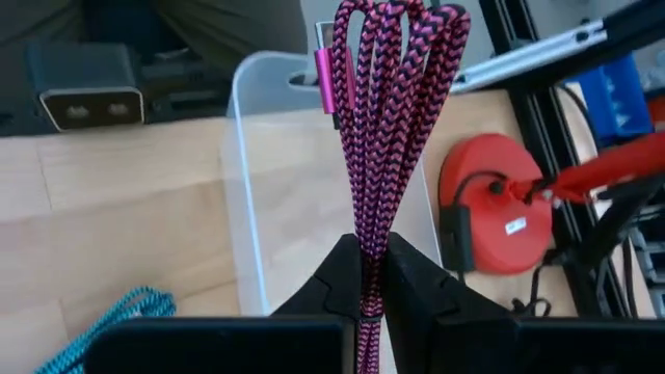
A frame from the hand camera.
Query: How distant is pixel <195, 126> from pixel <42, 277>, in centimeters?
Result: 12.0 centimeters
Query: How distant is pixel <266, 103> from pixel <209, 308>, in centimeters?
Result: 14.3 centimeters
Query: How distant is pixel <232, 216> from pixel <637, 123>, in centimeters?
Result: 225.0 centimeters
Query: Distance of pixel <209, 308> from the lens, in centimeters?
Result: 21.1 centimeters
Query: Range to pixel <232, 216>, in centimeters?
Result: 22.4 centimeters
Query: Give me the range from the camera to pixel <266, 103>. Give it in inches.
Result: 9.5 inches
